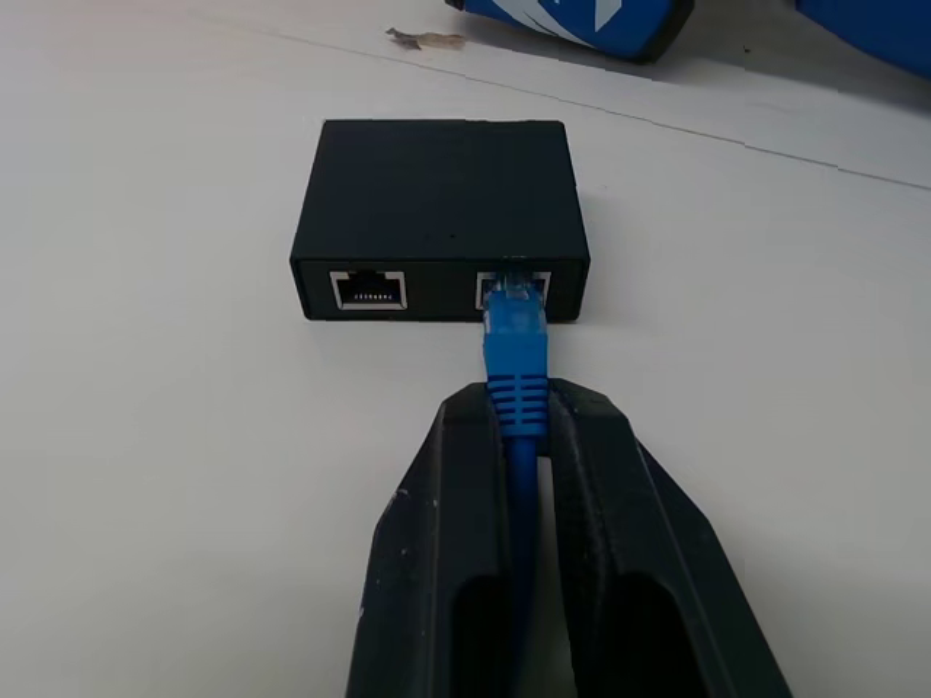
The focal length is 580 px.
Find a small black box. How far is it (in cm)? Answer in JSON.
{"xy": [438, 204], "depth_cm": 11.1}
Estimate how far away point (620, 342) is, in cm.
12.0
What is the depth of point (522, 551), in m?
0.082
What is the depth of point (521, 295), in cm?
10.4
